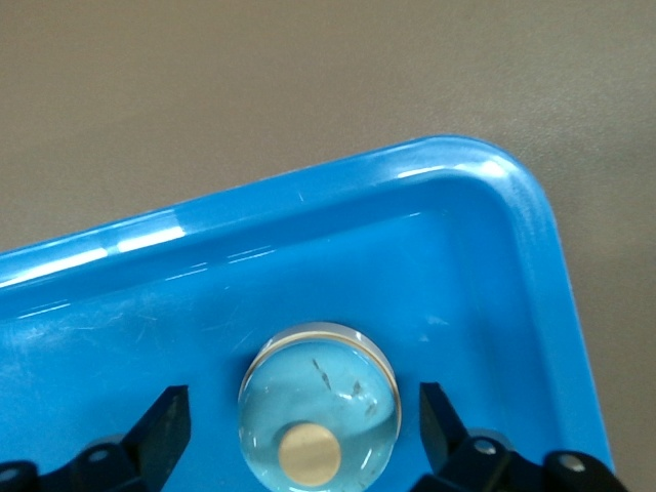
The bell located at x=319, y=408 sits 0.131 m from the camera.
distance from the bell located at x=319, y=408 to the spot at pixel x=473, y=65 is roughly 0.146 m
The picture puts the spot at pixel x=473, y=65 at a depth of 0.162 m.
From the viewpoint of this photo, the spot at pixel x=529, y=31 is 0.160 m away.
